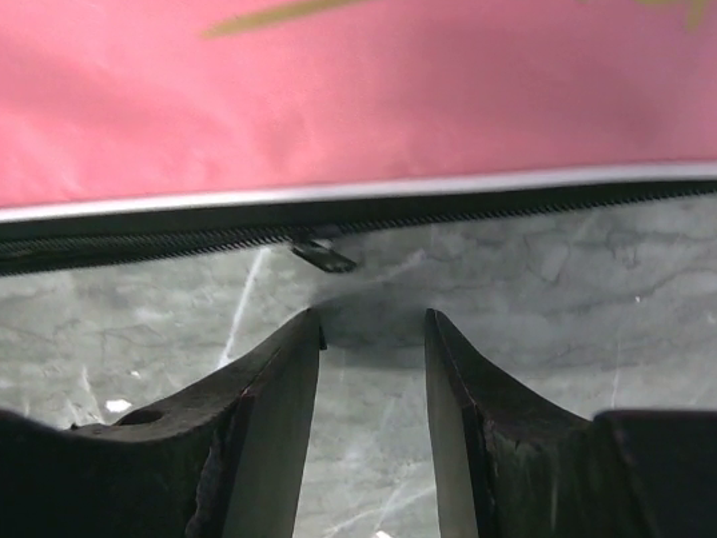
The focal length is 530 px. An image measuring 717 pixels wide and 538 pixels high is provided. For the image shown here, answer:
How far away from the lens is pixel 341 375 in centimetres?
16.1

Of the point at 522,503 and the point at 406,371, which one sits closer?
the point at 522,503

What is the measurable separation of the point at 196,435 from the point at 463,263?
9.4 cm

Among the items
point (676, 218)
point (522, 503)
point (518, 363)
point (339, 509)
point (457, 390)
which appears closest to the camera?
point (522, 503)

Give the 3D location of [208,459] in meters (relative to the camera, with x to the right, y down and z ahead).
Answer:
(-0.018, 0.023, 0.063)

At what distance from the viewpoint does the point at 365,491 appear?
185mm

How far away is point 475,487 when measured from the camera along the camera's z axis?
0.197 ft

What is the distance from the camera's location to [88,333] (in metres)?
0.158

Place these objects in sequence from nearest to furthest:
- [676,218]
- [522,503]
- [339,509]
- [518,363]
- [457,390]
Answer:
[522,503] → [457,390] → [676,218] → [518,363] → [339,509]

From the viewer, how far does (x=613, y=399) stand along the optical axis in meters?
0.162

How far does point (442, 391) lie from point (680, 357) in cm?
9.9

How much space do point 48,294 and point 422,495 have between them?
13.6cm

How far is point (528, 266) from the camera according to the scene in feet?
0.462

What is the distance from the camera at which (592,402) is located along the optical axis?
16.3 cm

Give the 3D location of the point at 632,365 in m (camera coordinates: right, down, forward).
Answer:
(0.084, 0.029, 0.155)

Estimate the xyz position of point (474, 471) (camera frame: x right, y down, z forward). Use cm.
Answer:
(1.4, 2.4, 6.1)

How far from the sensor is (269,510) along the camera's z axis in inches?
3.65

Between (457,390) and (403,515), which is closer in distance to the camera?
(457,390)

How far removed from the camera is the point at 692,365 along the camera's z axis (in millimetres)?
154

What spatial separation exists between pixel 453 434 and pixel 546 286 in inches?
3.03

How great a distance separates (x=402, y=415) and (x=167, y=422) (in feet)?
0.349

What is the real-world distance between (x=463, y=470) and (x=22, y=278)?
0.137 m

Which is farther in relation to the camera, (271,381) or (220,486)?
(271,381)
